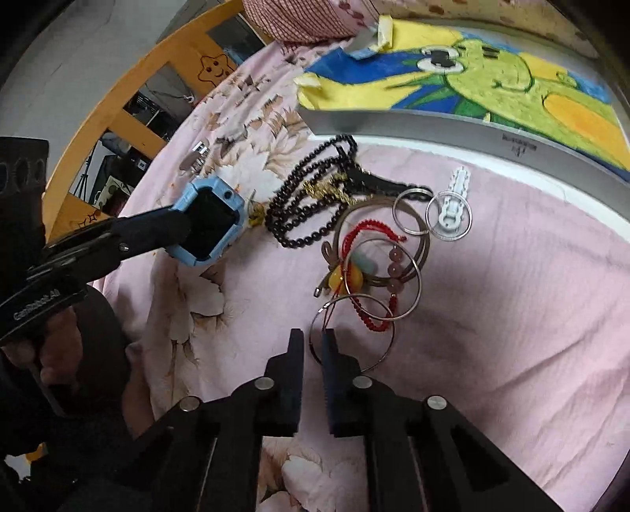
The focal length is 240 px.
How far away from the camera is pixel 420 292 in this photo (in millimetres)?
119

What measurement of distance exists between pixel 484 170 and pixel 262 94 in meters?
0.338

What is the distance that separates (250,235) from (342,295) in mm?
104

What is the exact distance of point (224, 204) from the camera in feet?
0.433

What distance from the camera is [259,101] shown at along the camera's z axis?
0.296m

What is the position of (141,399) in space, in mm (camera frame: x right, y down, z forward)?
(-176, 130, 180)

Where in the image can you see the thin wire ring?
(351, 332)

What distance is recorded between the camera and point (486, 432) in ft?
0.244

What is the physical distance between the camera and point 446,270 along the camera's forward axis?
4.56 inches

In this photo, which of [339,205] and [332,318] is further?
[339,205]

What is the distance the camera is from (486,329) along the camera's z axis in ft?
0.312

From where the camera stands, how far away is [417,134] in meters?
0.142

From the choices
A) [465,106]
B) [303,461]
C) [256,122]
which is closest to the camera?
[303,461]

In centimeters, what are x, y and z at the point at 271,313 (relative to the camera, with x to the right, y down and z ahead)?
(-2.6, 2.6, 15.6)

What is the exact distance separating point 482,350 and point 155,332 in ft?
0.860

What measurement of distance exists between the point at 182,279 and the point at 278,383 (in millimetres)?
164

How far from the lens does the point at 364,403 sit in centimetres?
7.2

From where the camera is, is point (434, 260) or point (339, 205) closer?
point (434, 260)
